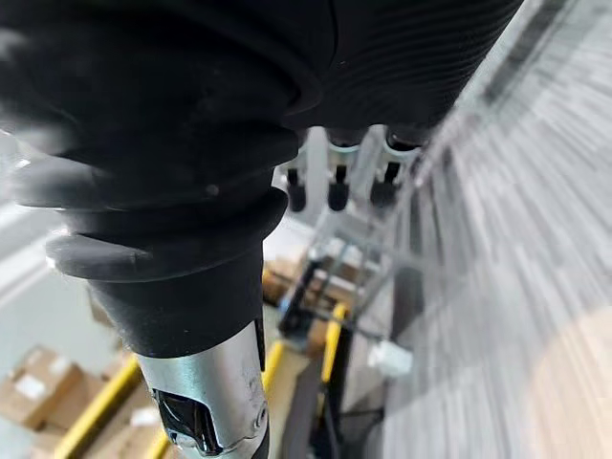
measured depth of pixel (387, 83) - 68 mm
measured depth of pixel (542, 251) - 882 mm
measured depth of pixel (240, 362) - 83 mm
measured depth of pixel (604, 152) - 815 mm
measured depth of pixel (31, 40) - 38 mm
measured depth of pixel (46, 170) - 51 mm
